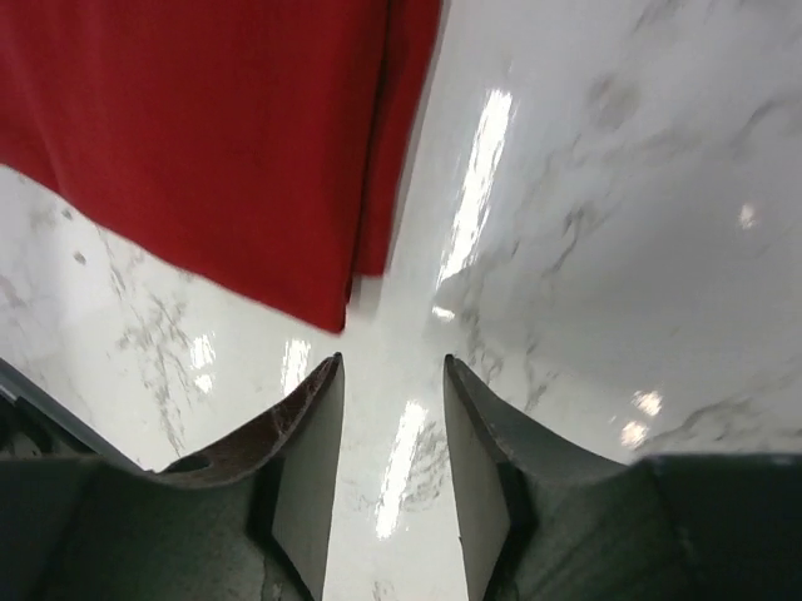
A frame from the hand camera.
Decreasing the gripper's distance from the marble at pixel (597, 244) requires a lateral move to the right.
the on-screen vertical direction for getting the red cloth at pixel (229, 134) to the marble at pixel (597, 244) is down
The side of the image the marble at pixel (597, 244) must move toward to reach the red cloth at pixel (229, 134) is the left.
